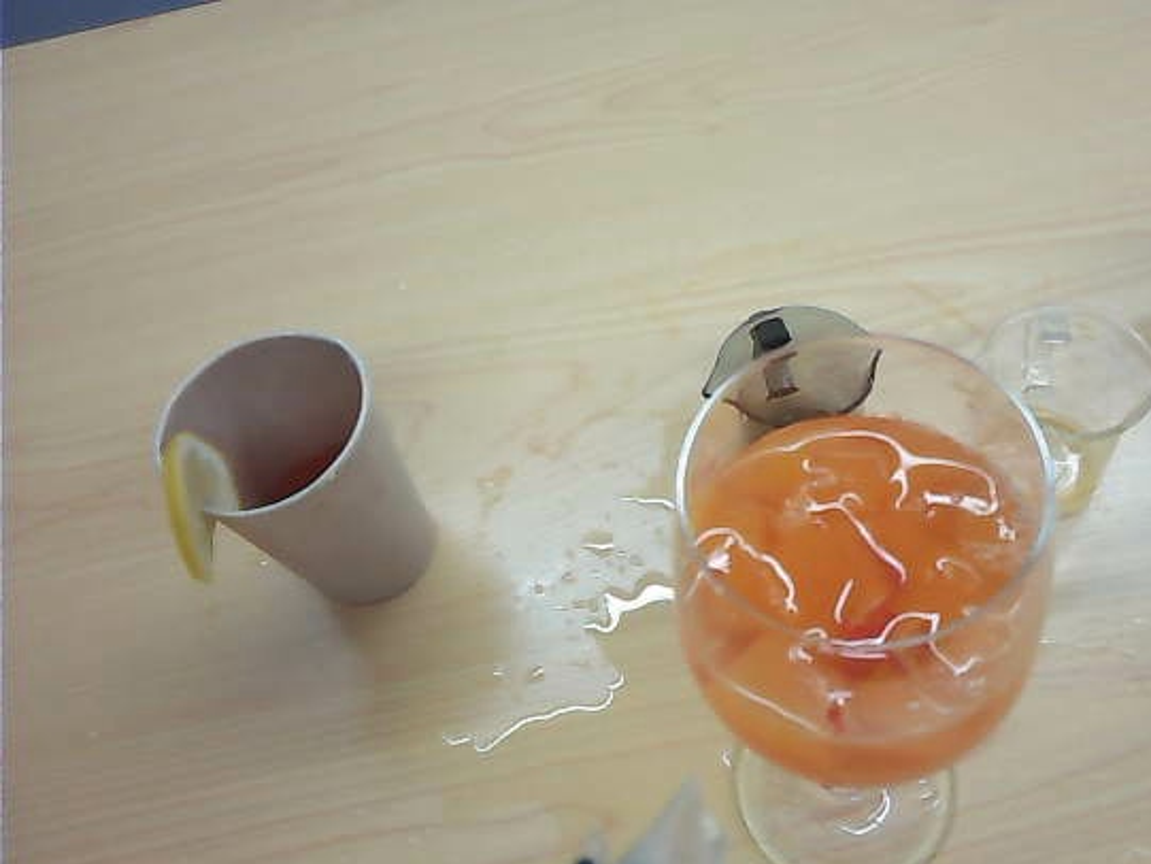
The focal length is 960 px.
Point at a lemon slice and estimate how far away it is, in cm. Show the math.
Position in the image: (196, 473)
Edges: (190, 432), (212, 554)
Size in the image = √((212 − 190)² + (554 − 432)²) = 124 px
Actual size ≈ 3.9 cm
Distance = focal length × actual size / size in the image = 960 × 3.9 / 124 = 30.2 cm
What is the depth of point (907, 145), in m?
0.50
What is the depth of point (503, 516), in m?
0.41
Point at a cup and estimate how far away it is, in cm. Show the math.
Position in the image: (332, 509)
Edges: (193, 373), (434, 537)
Size in the image = √((434 − 193)² + (537 − 373)²) = 292 px
Actual size ≈ 10.6 cm
Distance = focal length × actual size / size in the image = 960 × 10.6 / 292 = 34.8 cm
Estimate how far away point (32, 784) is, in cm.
37.2
